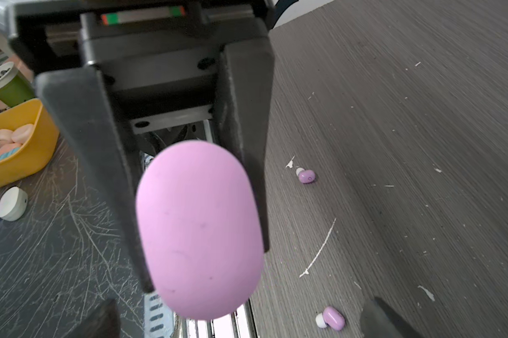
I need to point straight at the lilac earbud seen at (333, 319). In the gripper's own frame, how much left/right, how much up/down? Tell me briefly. Move the gripper 8.9 centimeters right and 17.7 centimeters down.
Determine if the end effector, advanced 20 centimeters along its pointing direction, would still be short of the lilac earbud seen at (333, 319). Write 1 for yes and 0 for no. 0
